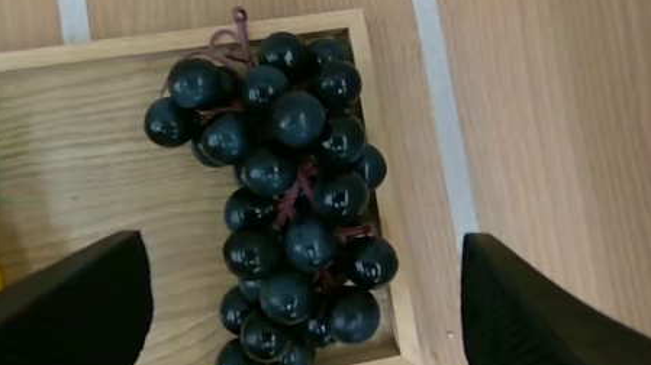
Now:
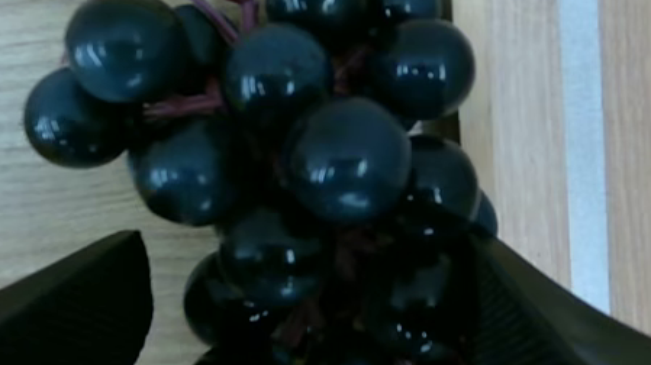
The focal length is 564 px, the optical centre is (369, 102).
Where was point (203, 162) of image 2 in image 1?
[233, 130]
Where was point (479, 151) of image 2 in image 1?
[377, 133]
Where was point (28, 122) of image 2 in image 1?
[146, 123]
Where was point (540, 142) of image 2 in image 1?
[422, 136]
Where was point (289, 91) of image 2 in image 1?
[270, 93]
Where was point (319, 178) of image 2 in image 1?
[283, 125]
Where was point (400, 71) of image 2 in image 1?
[324, 84]
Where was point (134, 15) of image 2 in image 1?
[199, 66]
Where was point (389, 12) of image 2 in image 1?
[319, 61]
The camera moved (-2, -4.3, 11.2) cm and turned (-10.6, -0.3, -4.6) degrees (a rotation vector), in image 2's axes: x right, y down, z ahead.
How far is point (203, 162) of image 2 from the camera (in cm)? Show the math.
Match in image 1: (233, 130)
Lens distortion: small
Without the rotation = (233, 130) rotated by (10.6, 0.3, 4.6) degrees = (237, 14)
Shift in y = 14 - 162 = -148 px
Pixels from centre = 14 - 102 = -88 px
Depth = (focal length * move down - pixels from centre * move ahead) / shift = (564 * (-4.3) - (-88) * 11.2) / (-148) = (-2425.2 - (-985.6)) / (-148) = -1439.6 / (-148) = 9.7 cm
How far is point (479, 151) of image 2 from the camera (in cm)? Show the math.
Match in image 1: (377, 133)
Lens distortion: small
Without the rotation = (377, 133) rotated by (10.6, 0.3, 4.6) degrees = (382, 29)
Shift in y = 29 - 151 = -122 px
Pixels from centre = 29 - 102 = -73 px
Depth = (focal length * move down - pixels from centre * move ahead) / shift = (564 * (-4.3) - (-73) * 11.2) / (-122) = (-2425.2 - (-817.6)) / (-122) = -1607.6 / (-122) = 13.2 cm
